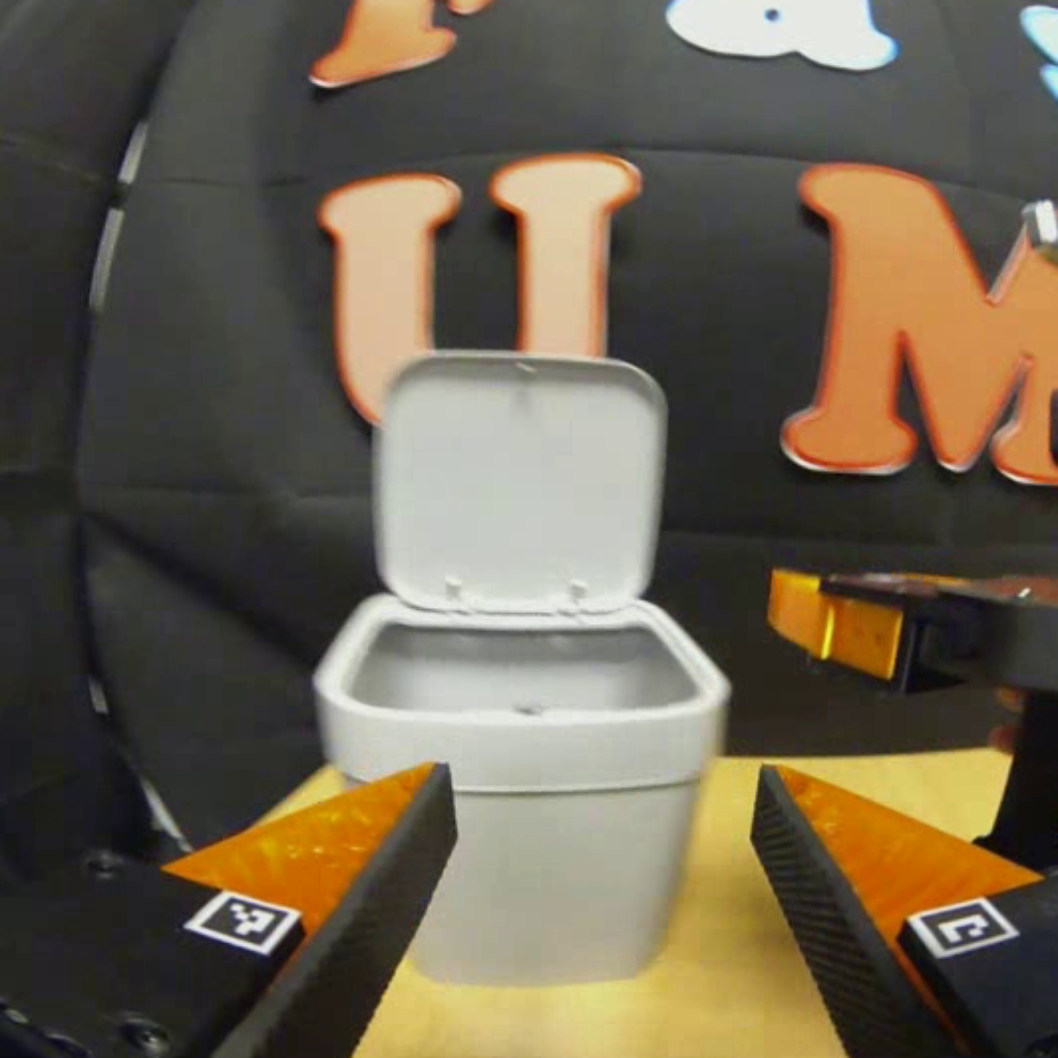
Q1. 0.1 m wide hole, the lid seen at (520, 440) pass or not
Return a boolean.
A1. False

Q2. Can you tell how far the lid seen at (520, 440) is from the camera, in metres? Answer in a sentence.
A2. From the lens, the lid seen at (520, 440) is about 0.471 m away.

